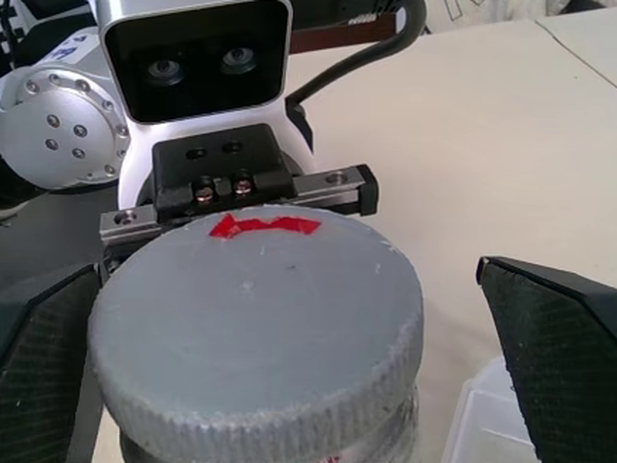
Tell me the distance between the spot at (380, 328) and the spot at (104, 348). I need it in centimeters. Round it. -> 4 cm
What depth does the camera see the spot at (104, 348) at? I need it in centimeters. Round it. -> 8 cm
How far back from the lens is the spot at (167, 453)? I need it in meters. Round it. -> 0.07 m
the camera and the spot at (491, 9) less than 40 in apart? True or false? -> False
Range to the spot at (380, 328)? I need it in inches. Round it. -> 3 in
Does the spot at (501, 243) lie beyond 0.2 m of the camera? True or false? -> True
